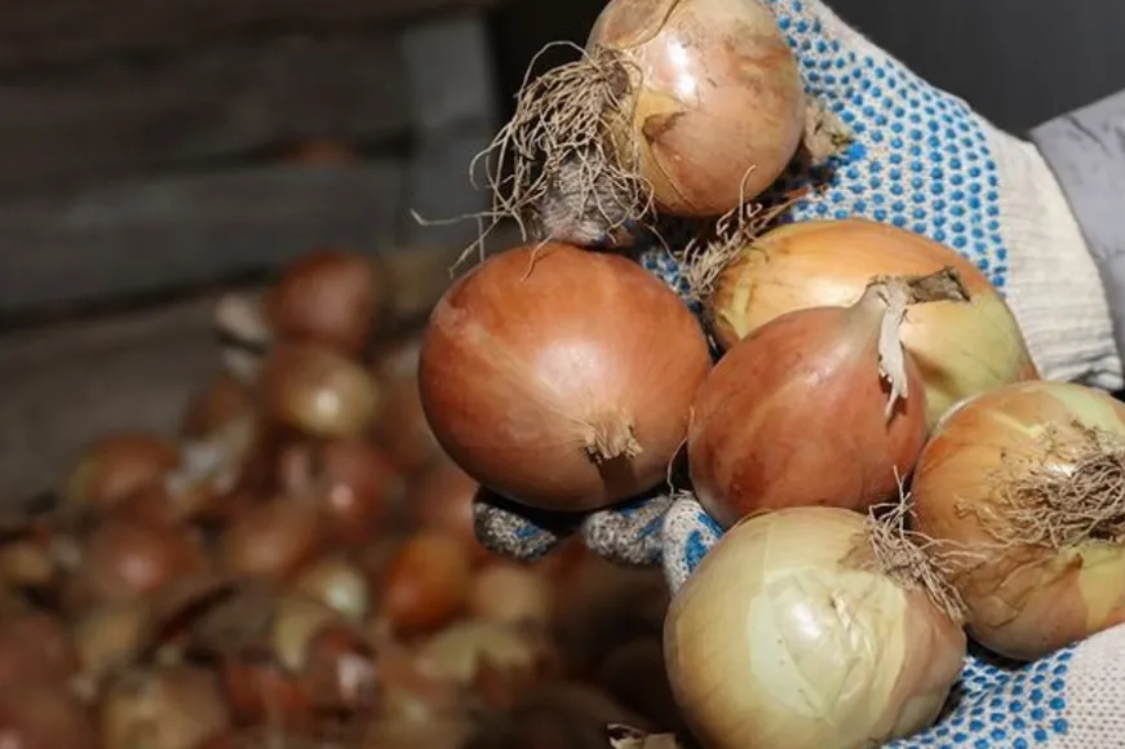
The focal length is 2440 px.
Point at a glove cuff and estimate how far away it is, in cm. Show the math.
Location: (1052, 271)
Edge pixels: (996, 129), (1090, 385)
Apparent span = √((1090 − 996)² + (385 − 129)²) = 273 px
Actual span ≈ 8.5 cm
Depth = focal length × actual span / apparent span = 2440 × 8.5 / 273 = 76.0 cm
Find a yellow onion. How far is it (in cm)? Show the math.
Location: (844, 277)
Edge pixels: (730, 260), (1031, 354)
Apparent span = √((1031 − 730)² + (354 − 260)²) = 315 px
Actual span ≈ 8.5 cm
Depth = focal length × actual span / apparent span = 2440 × 8.5 / 315 = 65.8 cm
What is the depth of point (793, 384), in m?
0.612
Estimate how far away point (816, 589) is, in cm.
58.5
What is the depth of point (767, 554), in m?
0.589
